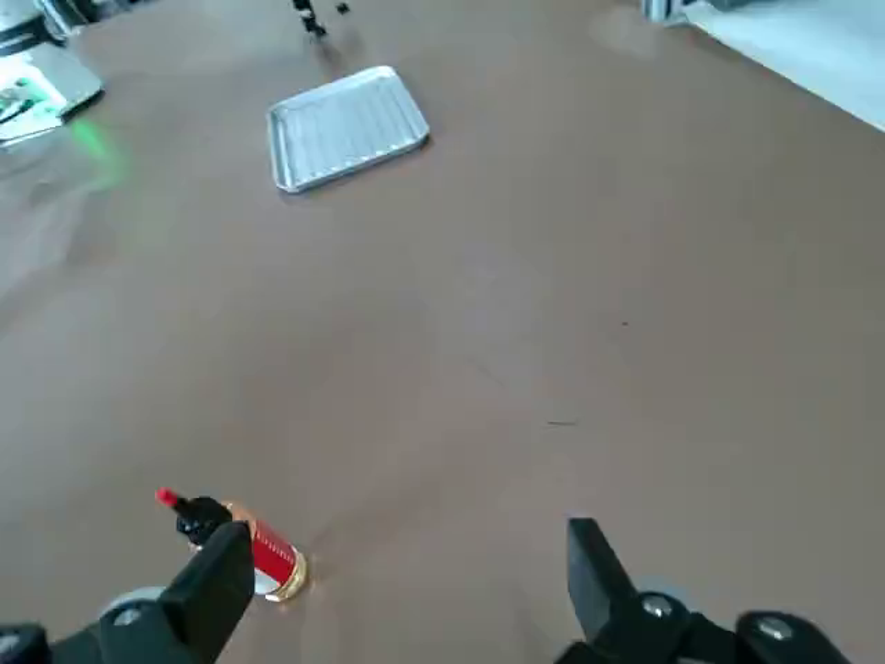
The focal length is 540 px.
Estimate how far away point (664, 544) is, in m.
0.306
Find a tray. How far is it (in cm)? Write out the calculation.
Pixel: (357, 121)
Edge pixels: (272, 152), (413, 101)
Size in the image = √((413 − 272)² + (152 − 101)²) = 150 px
Real size ≈ 20.1 cm
Distance from the camera = focal length × real size ÷ size in the image = 540 × 20.1 ÷ 150 = 72.4 cm
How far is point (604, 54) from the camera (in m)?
0.702
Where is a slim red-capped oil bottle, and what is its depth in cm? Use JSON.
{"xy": [281, 566], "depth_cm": 31.2}
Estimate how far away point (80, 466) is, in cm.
44.6
